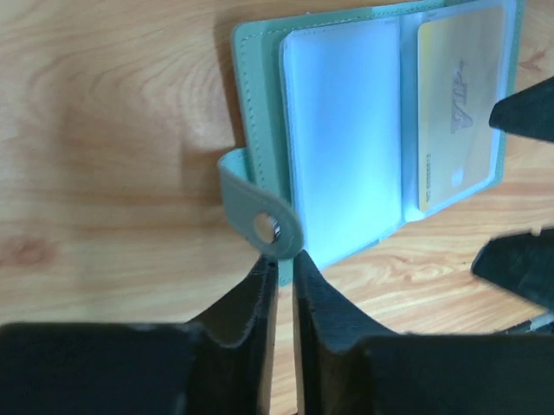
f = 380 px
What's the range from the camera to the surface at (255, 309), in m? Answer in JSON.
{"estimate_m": 0.086}

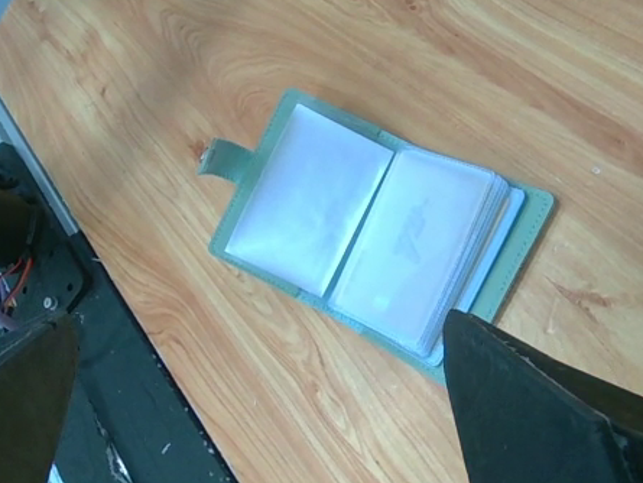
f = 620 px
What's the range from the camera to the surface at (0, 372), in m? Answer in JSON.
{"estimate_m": 0.101}

